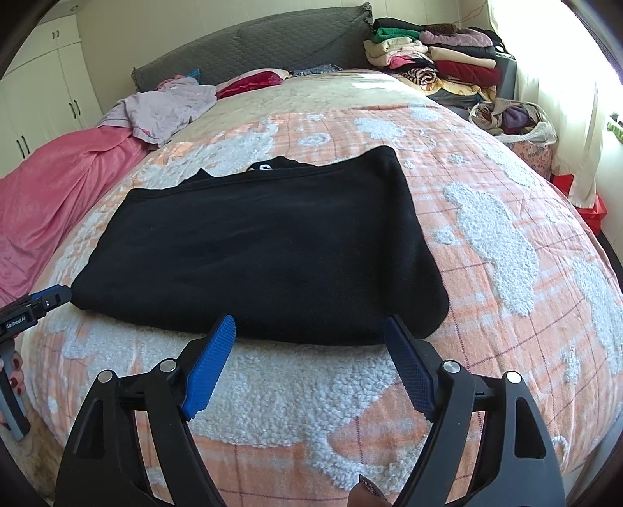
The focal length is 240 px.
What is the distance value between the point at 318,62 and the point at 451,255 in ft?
6.433

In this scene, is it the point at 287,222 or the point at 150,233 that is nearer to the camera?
the point at 287,222

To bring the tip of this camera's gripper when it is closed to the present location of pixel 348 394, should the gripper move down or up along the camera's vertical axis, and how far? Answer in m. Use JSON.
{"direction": "down", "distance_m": 0.053}

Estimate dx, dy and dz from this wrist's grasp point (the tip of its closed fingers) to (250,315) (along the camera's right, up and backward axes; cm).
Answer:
(-4.1, -0.4, -2.7)

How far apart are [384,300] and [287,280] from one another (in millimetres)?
68

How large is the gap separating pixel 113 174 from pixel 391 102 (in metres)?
0.911

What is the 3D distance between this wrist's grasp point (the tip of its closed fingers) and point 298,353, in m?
0.042

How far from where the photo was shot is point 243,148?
0.434 metres

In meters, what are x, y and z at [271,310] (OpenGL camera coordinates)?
(-0.025, -0.036, -0.155)

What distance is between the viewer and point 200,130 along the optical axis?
686 mm

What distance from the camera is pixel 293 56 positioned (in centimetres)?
139.7

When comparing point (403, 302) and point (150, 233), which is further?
point (150, 233)

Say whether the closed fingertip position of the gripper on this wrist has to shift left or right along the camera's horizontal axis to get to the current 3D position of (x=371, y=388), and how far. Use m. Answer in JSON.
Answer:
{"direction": "right", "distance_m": 0.039}

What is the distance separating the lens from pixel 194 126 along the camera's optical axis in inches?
31.00

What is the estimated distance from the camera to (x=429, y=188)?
0.254 m

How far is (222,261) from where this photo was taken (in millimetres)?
191

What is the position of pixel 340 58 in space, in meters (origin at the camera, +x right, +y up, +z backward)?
(0.242, 1.544, -1.398)

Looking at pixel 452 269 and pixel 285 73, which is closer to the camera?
pixel 452 269

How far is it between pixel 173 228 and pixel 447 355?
0.296 metres

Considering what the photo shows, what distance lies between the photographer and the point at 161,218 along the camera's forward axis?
0.882 feet

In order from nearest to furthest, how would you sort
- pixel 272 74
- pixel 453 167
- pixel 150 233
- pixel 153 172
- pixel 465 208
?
pixel 465 208 < pixel 150 233 < pixel 453 167 < pixel 153 172 < pixel 272 74

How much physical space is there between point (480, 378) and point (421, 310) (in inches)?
2.98

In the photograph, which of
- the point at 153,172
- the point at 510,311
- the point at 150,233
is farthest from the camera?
the point at 153,172

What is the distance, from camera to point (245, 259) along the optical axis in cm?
18.7

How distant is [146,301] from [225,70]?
2.090m

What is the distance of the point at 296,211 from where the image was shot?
219 millimetres

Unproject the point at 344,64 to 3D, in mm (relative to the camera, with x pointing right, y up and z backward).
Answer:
(277, 1508, -1429)
